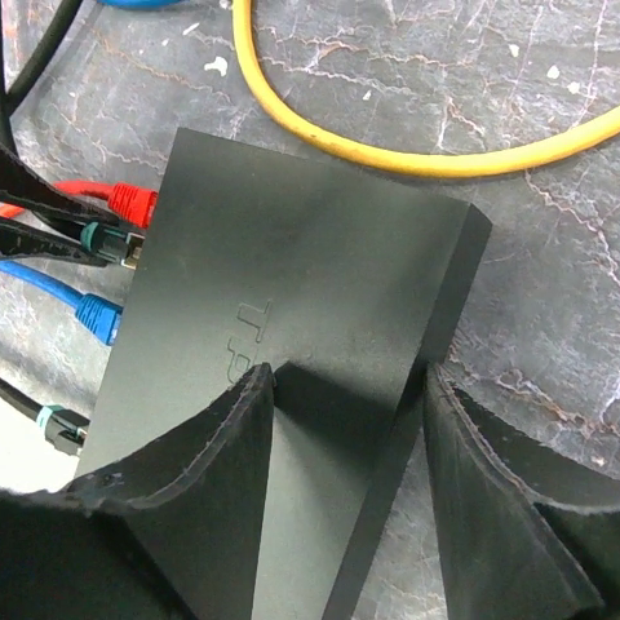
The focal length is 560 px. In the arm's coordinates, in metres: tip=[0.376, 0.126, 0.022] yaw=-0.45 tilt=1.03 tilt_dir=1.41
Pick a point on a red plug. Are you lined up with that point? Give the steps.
Red plug: pixel (132, 200)
Where the gripper would land, going straight down: (348, 376)
Offset right in the picture: about -0.085 m
Offset up in the picture: about 0.059 m
Picture right, in the arm's axes = (cos(yaw), sin(yaw)) = (cos(-0.45), sin(-0.45)) = (0.900, -0.435)
Picture up, in the arm's axes = (-sin(yaw), cos(yaw)) = (0.435, 0.900)
Move = offset right * picture right + offset up * picture up = -0.085 * (0.900, -0.435) + 0.059 * (0.435, 0.900) = (-0.051, 0.090) m
Goal = tip + move = (0.376, 0.126) + (-0.051, 0.090) = (0.325, 0.216) m
Distance to move = sqrt((-0.051)^2 + 0.090^2) = 0.103 m
Lined up (within 0.02 m)? 0.103 >= 0.02, so no
